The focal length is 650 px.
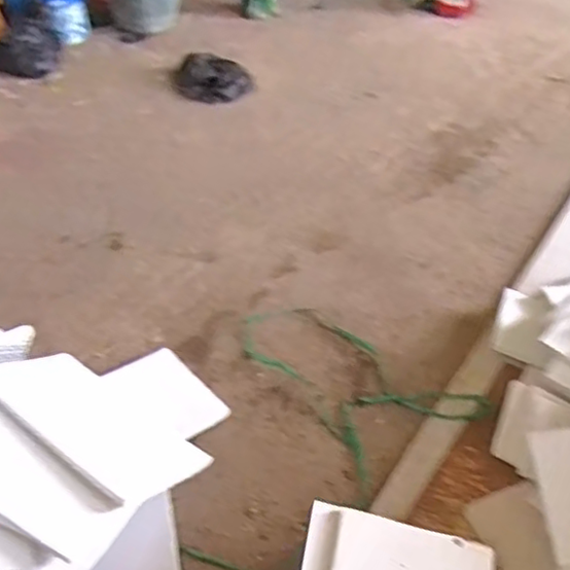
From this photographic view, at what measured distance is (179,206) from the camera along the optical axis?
1236 mm

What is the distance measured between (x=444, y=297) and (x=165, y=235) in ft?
1.66

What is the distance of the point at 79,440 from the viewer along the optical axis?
814 millimetres

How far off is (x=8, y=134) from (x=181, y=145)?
1.269 feet

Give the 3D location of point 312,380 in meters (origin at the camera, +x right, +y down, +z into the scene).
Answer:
(0.040, 0.141, 0.971)

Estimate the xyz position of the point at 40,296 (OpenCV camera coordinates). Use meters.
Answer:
(-0.413, 0.020, 1.095)

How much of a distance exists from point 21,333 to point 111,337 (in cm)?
17.4

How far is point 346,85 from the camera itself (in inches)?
62.03

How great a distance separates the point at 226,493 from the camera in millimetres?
850

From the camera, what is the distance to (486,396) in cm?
91.6

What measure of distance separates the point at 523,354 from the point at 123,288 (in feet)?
2.12

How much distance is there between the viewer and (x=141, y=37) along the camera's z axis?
169.4 centimetres

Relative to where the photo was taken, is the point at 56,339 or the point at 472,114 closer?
the point at 56,339

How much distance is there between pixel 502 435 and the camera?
84.5 centimetres

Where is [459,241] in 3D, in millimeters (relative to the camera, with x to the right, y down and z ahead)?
(315, -79, 1195)

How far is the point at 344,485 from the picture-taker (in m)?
0.86

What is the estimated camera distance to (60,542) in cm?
70.5

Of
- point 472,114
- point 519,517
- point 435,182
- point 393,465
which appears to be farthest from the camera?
point 472,114

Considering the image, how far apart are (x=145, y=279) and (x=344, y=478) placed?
1.604ft

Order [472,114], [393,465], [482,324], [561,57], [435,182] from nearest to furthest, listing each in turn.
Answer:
[393,465], [482,324], [435,182], [472,114], [561,57]

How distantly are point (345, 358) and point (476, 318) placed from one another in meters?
0.23

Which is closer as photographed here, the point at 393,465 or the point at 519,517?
the point at 519,517

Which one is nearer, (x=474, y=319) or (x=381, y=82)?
(x=474, y=319)
